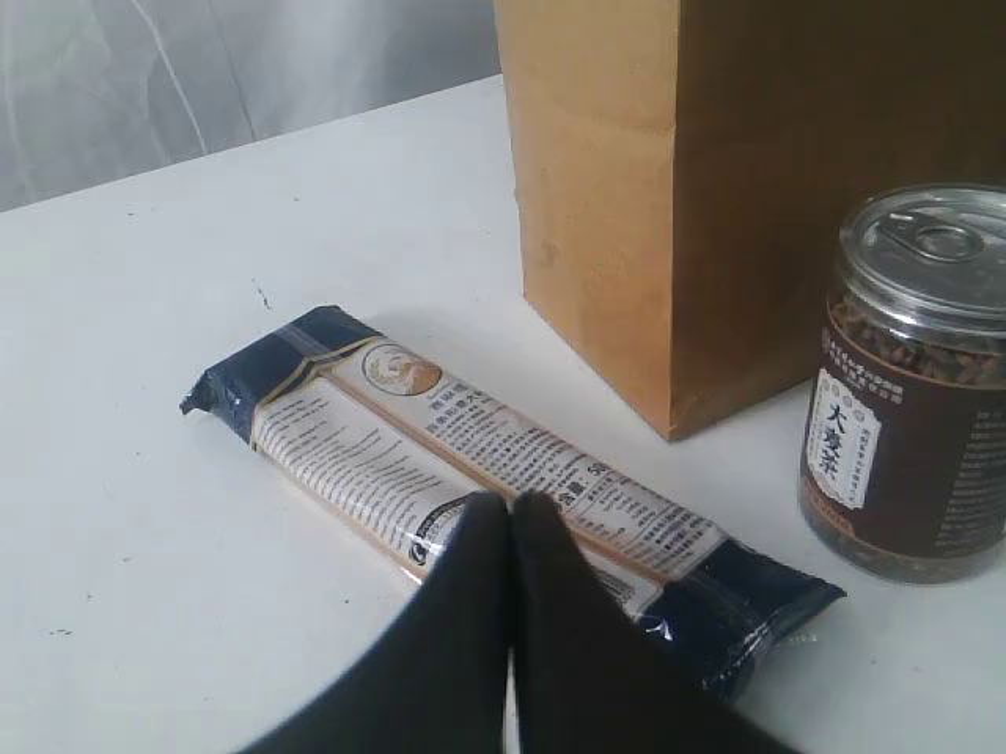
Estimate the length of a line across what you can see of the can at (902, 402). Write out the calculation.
Actual span ~ 13.4 cm
Endpoints: (902, 189), (902, 580)
Span in pixels = 580 - 189 = 391 px
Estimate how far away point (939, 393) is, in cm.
22.1
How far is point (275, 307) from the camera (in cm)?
47.1
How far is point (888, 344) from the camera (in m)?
0.225
